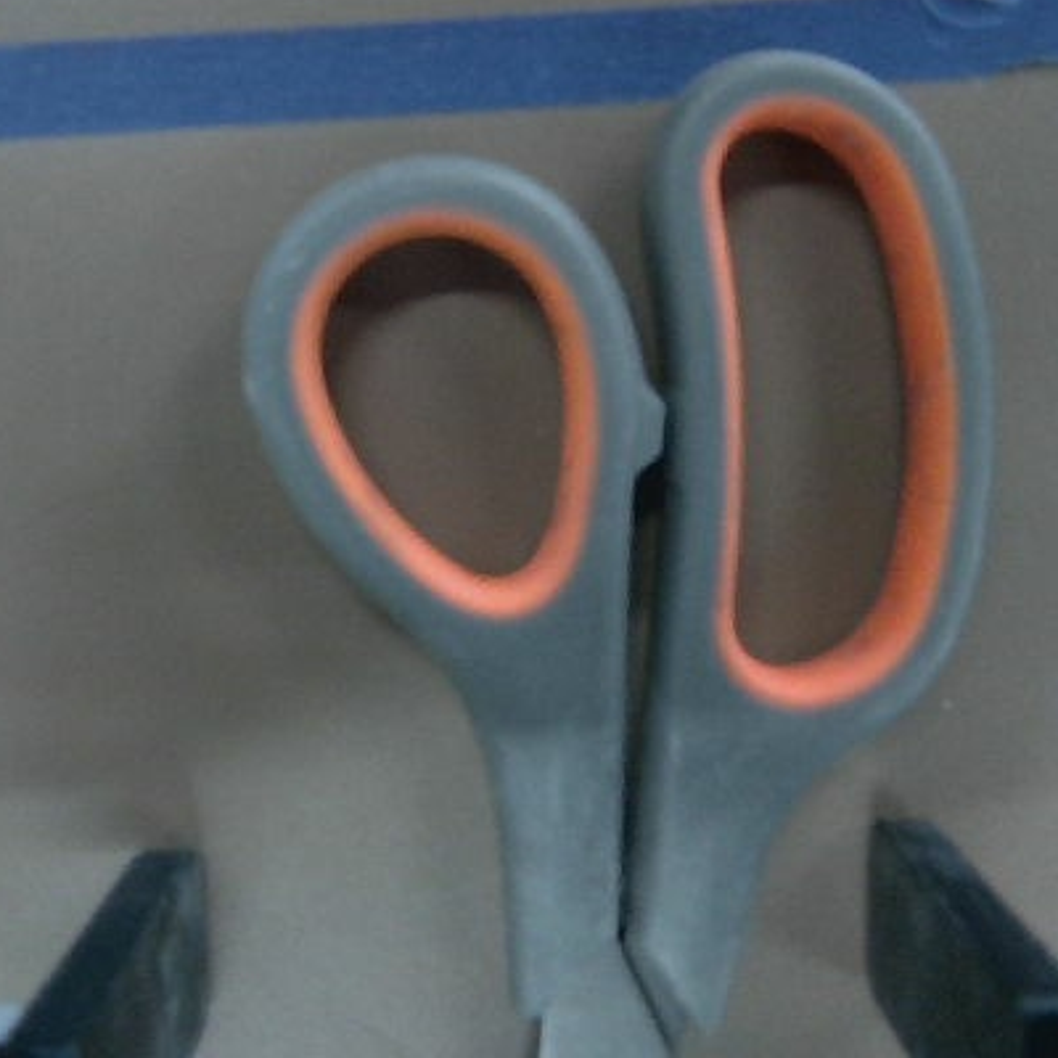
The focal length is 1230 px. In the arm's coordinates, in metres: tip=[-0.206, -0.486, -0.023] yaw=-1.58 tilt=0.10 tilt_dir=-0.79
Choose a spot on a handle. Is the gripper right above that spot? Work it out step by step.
Handle: at (744, 728)
Going straight down, the gripper lands at: (528, 869)
Gap right in the picture ≈ 0.020 m
Gap up in the picture ≈ 0.025 m
Picture right, in the arm's axes = (cos(yaw), sin(yaw)) = (cos(-1.58), sin(-1.58)) = (-0.009, -1.000)
Picture up, in the arm's axes = (-sin(yaw), cos(yaw)) = (1.000, -0.009)
Move = gap right * picture right + gap up * picture up = 0.020 * (-0.009, -1.000) + 0.025 * (1.000, -0.009) = (0.025, -0.020) m
New position = tip + move = (-0.206, -0.486) + (0.025, -0.020) = (-0.181, -0.506) m
Length of the move = sqrt(0.025^2 + (-0.020)^2) = 0.032 m
Lined up (within 0.02 m)? 0.032 >= 0.02, so no
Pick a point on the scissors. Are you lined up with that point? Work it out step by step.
Scissors: at (638, 826)
Going straight down, the gripper lands at: (528, 869)
Gap right in the picture ≈ 0.009 m
Gap up in the picture ≈ 0.014 m
Picture right, in the arm's axes = (cos(yaw), sin(yaw)) = (cos(-1.58), sin(-1.58)) = (-0.009, -1.000)
Picture up, in the arm's axes = (-sin(yaw), cos(yaw)) = (1.000, -0.009)
Move = gap right * picture right + gap up * picture up = 0.009 * (-0.009, -1.000) + 0.014 * (1.000, -0.009) = (0.014, -0.009) m
New position = tip + move = (-0.206, -0.486) + (0.014, -0.009) = (-0.192, -0.495) m
Length of the move = sqrt(0.014^2 + (-0.009)^2) = 0.017 m
Lined up (within 0.02 m)? 0.017 < 0.02, so yes
